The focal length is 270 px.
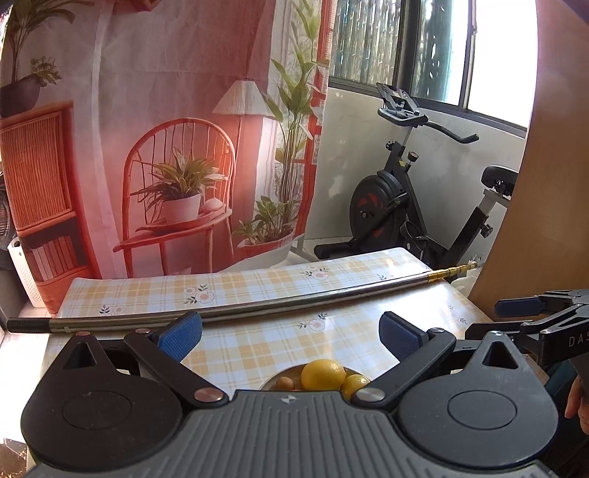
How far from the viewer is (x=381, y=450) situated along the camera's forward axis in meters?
0.041

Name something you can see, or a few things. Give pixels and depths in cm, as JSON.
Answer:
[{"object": "lemon", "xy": [323, 374], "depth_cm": 34.1}, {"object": "exercise bike", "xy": [412, 199], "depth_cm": 119.5}, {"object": "small orange", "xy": [285, 383], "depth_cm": 34.7}]

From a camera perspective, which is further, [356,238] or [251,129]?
[356,238]

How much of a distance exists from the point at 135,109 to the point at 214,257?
24.17 inches

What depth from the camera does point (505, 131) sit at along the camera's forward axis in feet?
3.052

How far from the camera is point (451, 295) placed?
601 mm

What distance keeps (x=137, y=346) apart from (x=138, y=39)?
0.756 meters

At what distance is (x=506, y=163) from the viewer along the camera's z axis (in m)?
0.889

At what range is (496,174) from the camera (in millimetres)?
676

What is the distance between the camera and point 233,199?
0.991 metres

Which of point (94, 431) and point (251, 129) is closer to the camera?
point (94, 431)

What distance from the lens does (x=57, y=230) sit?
1.722ft

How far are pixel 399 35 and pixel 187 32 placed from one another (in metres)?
1.585

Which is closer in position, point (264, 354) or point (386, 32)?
point (264, 354)

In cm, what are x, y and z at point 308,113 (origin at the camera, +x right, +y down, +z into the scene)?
(8.4, -58.1, 107.3)

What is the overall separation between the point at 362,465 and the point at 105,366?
0.074m

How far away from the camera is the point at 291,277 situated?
2.039ft

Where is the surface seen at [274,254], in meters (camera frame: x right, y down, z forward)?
(-0.071, 0.026, 1.302)
